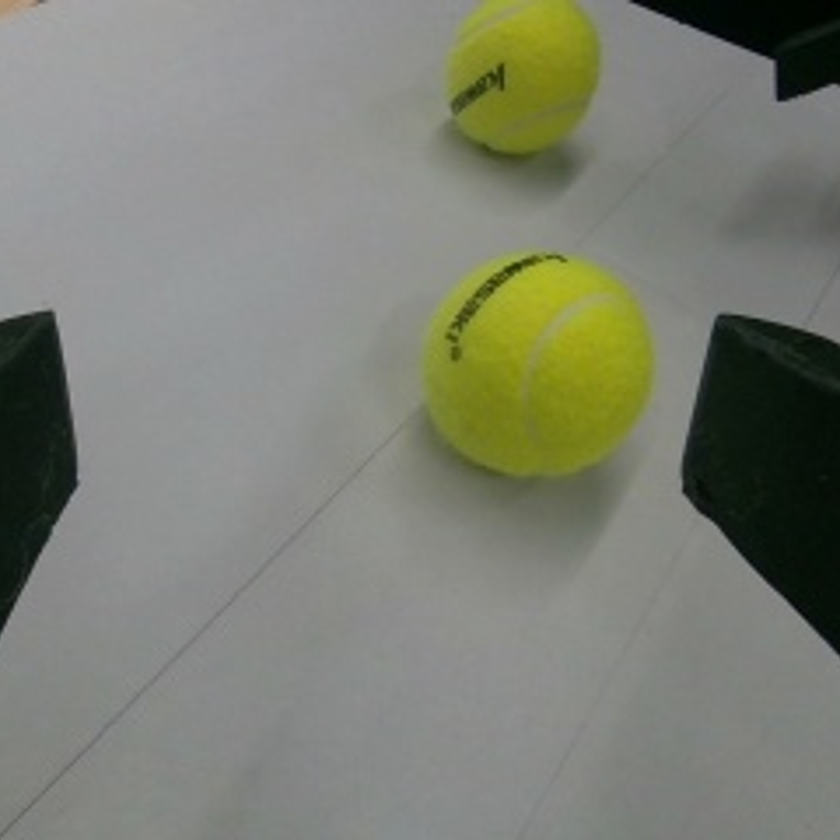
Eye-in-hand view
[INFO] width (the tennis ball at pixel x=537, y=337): 6.2 cm.
